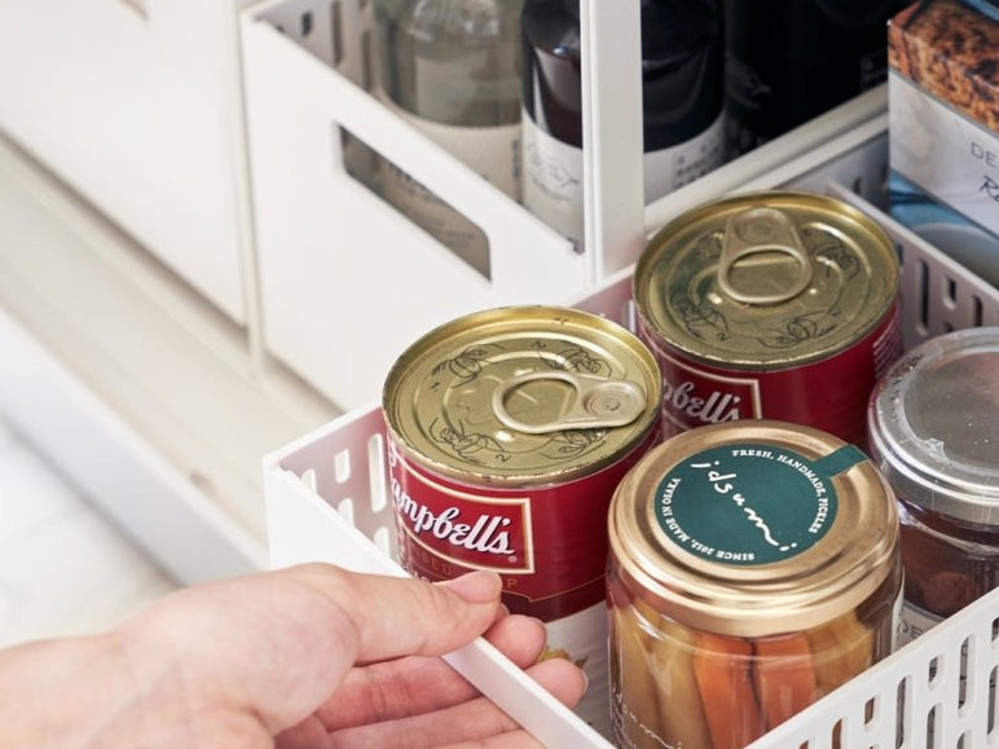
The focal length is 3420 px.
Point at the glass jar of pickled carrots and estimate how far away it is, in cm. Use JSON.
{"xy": [742, 587], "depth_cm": 75.6}
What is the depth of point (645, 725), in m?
0.798
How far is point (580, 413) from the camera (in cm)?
81.0
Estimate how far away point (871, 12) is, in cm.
96.9
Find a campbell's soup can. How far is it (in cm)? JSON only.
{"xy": [522, 462], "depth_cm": 79.7}
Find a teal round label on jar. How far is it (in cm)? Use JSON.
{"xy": [751, 501], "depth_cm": 78.2}
